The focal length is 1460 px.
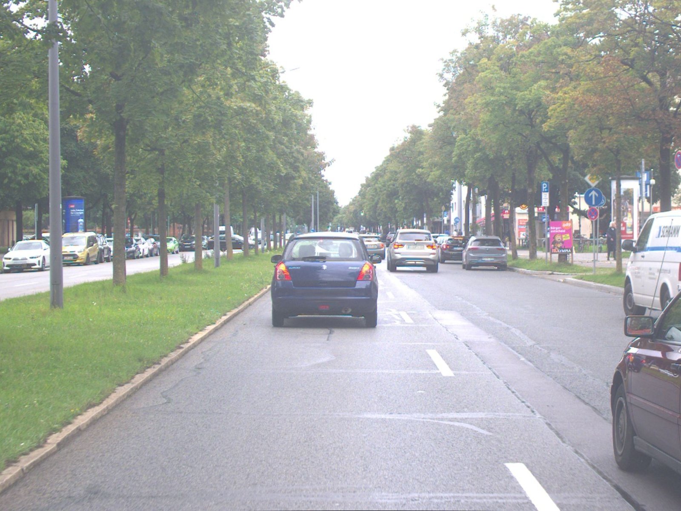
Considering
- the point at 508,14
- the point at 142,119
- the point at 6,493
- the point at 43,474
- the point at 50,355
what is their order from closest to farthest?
the point at 6,493 < the point at 43,474 < the point at 50,355 < the point at 142,119 < the point at 508,14

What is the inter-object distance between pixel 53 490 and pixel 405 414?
170 inches

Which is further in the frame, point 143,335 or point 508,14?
point 508,14

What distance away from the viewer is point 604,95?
38.0m

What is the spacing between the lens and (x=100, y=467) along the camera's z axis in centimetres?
924

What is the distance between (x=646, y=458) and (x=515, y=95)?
4619cm

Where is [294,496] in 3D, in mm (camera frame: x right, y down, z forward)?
(-261, 1370, 8371)

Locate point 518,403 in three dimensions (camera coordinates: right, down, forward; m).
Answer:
(1.61, 1.32, 13.15)

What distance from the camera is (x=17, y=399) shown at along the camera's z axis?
1125cm

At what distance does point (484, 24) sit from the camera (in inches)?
3014

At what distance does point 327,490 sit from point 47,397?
3.68 metres

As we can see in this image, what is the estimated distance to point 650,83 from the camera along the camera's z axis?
3499 cm

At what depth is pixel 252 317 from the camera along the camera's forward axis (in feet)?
84.7

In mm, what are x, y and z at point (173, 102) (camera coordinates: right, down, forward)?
(-3437, -3105, 29958)

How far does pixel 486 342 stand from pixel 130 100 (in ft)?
33.1

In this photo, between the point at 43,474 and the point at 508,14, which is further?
the point at 508,14

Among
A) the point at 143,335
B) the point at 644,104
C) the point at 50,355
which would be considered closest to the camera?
the point at 50,355

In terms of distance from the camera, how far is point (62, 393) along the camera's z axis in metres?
11.6

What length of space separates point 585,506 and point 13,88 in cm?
2172

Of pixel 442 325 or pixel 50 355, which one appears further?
pixel 442 325

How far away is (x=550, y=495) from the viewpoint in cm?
853

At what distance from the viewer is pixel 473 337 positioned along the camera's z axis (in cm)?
2089

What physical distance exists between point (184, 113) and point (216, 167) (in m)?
5.64
